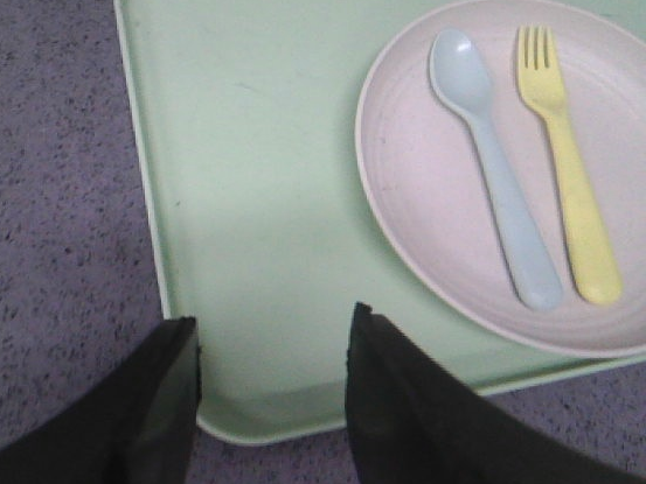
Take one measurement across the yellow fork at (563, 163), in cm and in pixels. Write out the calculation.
Actual span ≈ 15.7 cm
Edge pixels: (525, 27), (603, 303)
Apparent span = √((603 − 525)² + (303 − 27)²) = 287 px
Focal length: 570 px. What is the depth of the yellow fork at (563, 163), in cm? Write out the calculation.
Depth = focal length × actual span / apparent span = 570 × 15.7 / 287 = 31.2 cm
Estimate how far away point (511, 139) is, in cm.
31.2
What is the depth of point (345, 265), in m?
0.280
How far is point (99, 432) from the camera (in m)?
0.074
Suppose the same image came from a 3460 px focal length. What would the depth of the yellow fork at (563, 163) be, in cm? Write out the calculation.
Depth = focal length × actual span / apparent span = 3460 × 15.7 / 287 = 189.3 cm
